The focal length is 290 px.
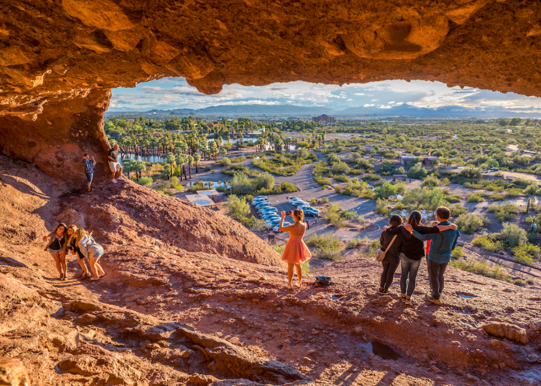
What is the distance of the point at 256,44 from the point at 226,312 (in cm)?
419

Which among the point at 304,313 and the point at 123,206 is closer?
the point at 304,313

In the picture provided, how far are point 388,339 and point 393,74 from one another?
414 centimetres

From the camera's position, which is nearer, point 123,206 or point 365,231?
point 123,206

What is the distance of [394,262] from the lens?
478cm

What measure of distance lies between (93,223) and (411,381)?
7.96 meters

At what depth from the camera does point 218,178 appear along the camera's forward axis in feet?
180

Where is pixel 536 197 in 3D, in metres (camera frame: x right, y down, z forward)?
(36.91, 0.69, 39.94)

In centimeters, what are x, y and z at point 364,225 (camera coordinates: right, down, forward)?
(1051, 358, 3219)

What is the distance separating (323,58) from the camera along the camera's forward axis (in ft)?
13.6

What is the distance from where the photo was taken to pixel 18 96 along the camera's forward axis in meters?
5.00

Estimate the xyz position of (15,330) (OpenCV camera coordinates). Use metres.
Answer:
(-2.80, 1.51, 3.17)

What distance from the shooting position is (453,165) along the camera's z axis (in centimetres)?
6262

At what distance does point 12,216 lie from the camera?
6.89 metres

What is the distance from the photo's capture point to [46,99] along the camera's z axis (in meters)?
6.26

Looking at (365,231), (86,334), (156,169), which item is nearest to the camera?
(86,334)

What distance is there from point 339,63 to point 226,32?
174cm

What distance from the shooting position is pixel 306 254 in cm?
532

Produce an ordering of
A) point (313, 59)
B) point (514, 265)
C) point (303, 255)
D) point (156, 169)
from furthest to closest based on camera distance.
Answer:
point (156, 169) → point (514, 265) → point (303, 255) → point (313, 59)

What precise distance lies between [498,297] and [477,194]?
43.7 m

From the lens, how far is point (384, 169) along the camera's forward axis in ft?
199

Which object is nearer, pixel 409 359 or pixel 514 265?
pixel 409 359

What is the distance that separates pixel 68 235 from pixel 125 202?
3.60m
